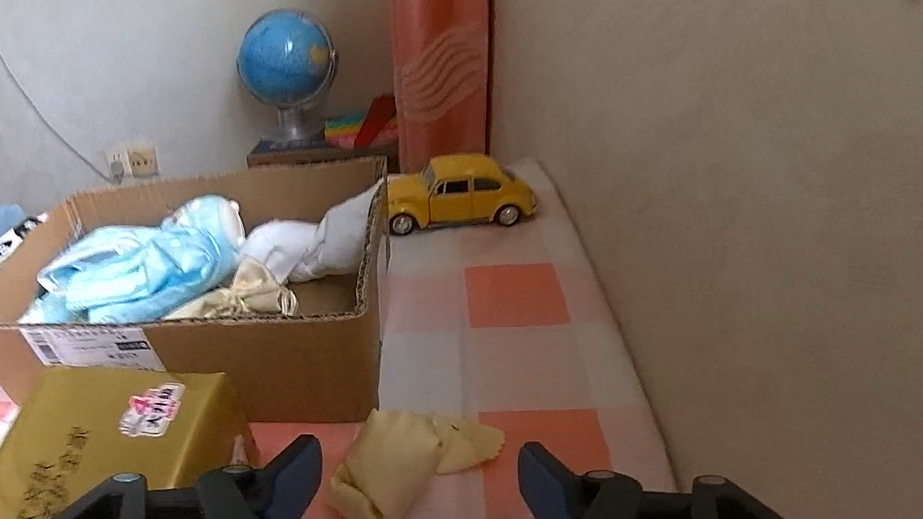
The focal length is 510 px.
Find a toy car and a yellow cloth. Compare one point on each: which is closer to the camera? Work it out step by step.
Toy car: pixel (462, 187), depth ≈ 33.0 cm
Yellow cloth: pixel (398, 449), depth ≈ 17.5 cm
Depths: 17.5 < 33.0
Answer: yellow cloth
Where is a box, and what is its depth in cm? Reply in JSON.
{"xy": [309, 367], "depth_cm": 19.5}
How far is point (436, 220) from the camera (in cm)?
34.0
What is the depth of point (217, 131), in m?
1.13
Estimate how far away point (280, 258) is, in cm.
25.4
